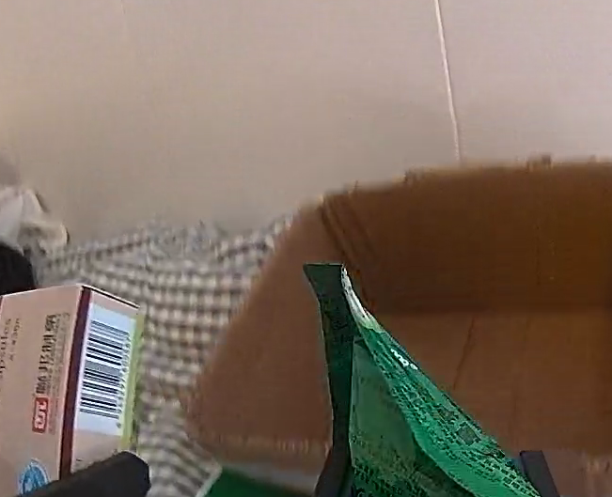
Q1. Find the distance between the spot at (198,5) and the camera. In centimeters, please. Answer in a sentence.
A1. In camera coordinates, the spot at (198,5) has a depth of 56.4 cm.

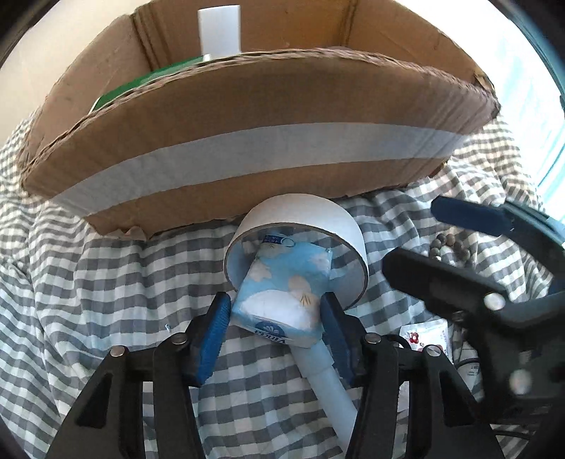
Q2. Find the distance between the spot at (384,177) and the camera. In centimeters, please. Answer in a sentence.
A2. In camera coordinates, the spot at (384,177) has a depth of 12.5 cm.

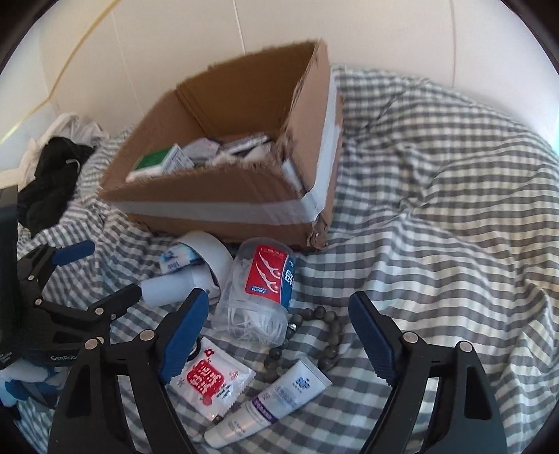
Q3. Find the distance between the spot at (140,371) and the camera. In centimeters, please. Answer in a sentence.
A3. In camera coordinates, the spot at (140,371) has a depth of 4.9 cm.

